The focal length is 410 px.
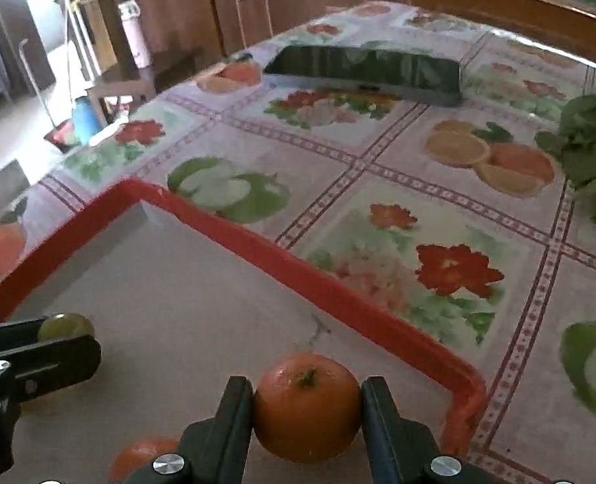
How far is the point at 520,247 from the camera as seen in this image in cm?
18.3

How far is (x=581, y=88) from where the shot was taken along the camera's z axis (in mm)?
300

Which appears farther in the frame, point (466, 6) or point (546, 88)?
point (466, 6)

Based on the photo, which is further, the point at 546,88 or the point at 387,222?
the point at 546,88

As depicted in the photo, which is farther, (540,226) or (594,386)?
(540,226)

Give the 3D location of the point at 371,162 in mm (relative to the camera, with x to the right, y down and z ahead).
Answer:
(44, -49, 240)

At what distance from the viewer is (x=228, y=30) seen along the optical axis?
1.236 m

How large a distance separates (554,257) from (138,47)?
4.516 ft

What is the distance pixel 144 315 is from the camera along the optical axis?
0.175m

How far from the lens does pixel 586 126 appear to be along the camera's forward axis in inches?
8.58

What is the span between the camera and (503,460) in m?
0.116

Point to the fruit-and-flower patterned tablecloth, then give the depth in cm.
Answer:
[437,214], 20.4 cm

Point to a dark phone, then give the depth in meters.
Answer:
[365,73], 0.310 meters

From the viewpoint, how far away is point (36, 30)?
8.511ft

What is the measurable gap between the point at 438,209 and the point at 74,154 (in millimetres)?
261

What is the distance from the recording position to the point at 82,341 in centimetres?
13.5

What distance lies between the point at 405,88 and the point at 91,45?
1.955 metres

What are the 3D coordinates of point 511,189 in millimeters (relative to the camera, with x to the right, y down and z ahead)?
(123, -33, 213)

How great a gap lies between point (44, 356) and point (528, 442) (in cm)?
17.7
